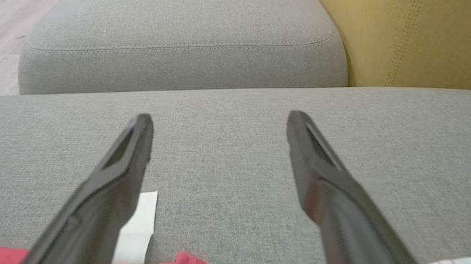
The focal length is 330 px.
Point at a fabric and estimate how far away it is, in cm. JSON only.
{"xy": [191, 14], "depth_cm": 56.0}
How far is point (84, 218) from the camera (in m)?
0.071
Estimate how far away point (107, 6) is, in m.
0.587
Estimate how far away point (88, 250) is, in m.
0.066
